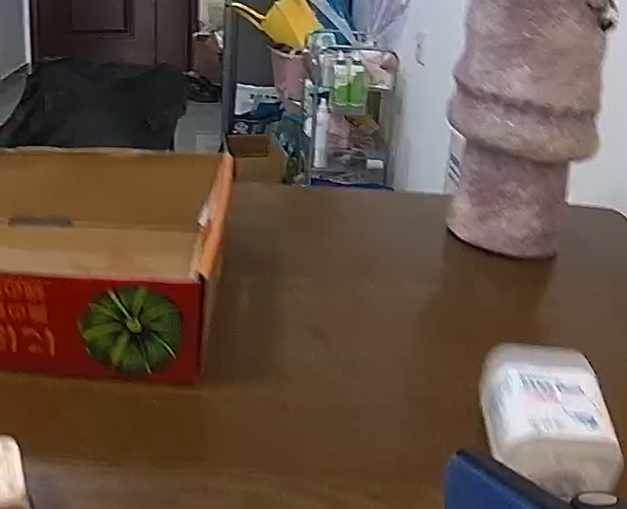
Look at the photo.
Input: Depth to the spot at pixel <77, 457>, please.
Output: 34.0 cm.
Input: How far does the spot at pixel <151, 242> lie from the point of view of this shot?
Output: 57.7 cm.
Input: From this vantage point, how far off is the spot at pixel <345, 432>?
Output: 38.4 cm.
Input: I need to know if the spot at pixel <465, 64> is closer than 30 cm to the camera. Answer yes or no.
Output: No.
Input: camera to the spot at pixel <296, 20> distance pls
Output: 260.5 cm.
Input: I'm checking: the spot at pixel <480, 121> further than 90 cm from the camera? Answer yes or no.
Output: No.
